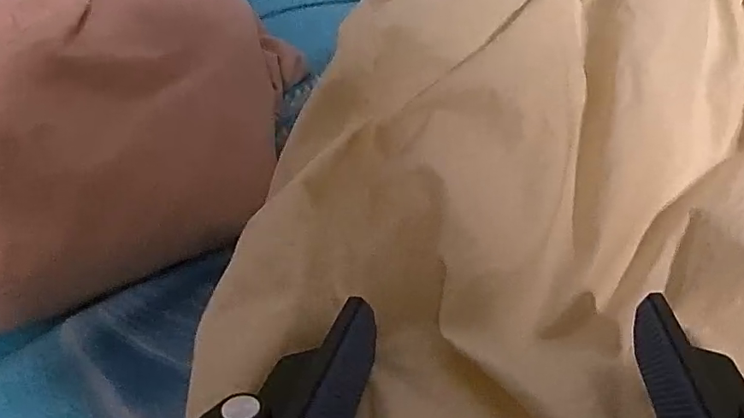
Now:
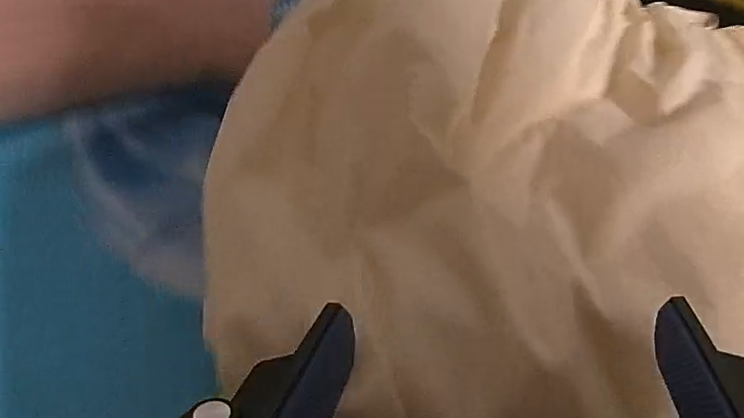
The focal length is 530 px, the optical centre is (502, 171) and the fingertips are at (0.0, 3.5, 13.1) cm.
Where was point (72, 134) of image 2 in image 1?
[68, 342]
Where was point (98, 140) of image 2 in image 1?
[98, 343]
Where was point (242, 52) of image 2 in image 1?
[242, 195]
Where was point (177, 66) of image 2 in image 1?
[165, 234]
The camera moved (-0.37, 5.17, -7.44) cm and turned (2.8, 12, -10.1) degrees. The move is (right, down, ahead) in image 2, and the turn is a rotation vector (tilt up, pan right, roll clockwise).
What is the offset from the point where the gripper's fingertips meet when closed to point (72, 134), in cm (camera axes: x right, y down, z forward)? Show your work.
In image 1: (68, 342)
Lens distortion: too large to triangulate
Depth: about 17.1 cm
Right of the camera: about -18.4 cm
Down from the camera: about -1.6 cm
Offset = (right, down, depth) - fingertips = (-18.4, -1.6, 17.1) - (0.0, 3.5, 13.1) = (-18.4, -5.1, 4.0) cm
If I closed now, would that point be between the fingertips? no
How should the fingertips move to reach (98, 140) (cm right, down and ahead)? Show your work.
In image 1: (98, 343)
Lens distortion: too large to triangulate
Depth: about 17.8 cm
Right of the camera: about -17.3 cm
Down from the camera: about -1.3 cm
Offset = (right, down, depth) - fingertips = (-17.3, -1.3, 17.8) - (0.0, 3.5, 13.1) = (-17.3, -4.8, 4.7) cm
If I closed now, would that point be between the fingertips? no
